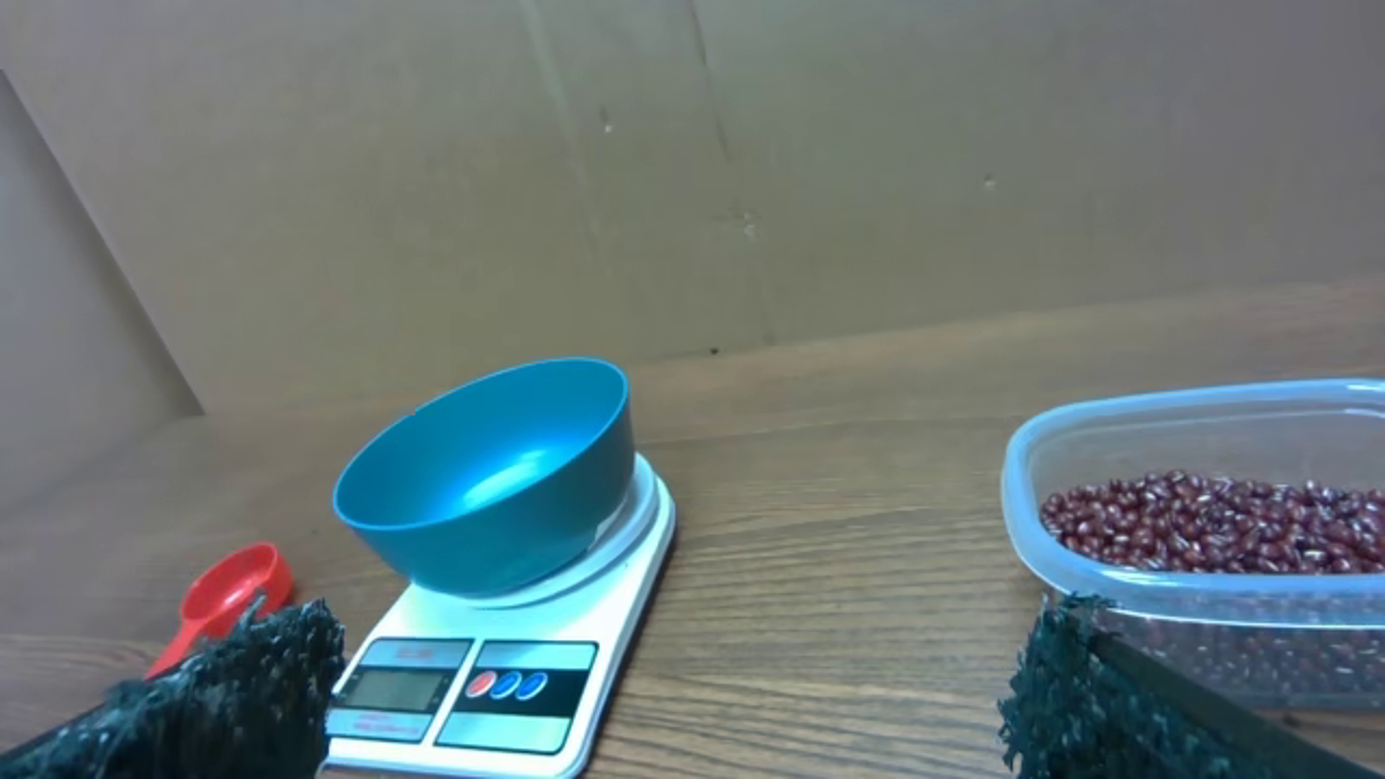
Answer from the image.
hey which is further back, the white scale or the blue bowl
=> the blue bowl
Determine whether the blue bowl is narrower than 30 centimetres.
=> yes
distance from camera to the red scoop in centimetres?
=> 49.0 centimetres
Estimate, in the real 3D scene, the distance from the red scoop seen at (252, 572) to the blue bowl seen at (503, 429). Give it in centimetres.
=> 21.2 centimetres
